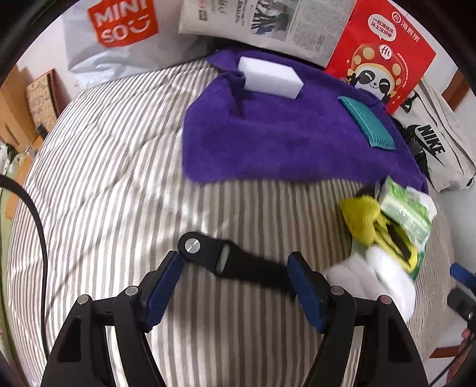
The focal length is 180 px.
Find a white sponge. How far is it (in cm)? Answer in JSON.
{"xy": [269, 77], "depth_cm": 18.5}
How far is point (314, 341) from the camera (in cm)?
10.8
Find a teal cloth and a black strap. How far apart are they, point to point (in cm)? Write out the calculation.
Teal cloth: at (369, 126), depth ~ 21.6 cm
Black strap: at (234, 262), depth ~ 12.5 cm
Difference across the image ~ 27.5 cm
Depth difference = 21.6 - 12.5 = 9.1 cm
Distance = sqrt(difference across the image**2 + depth difference**2) = sqrt(27.5**2 + 9.1**2) = 29.0 cm
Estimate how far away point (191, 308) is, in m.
0.109
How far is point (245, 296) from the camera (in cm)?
11.8
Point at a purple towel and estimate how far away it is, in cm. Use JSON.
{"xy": [283, 139], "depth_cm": 13.6}
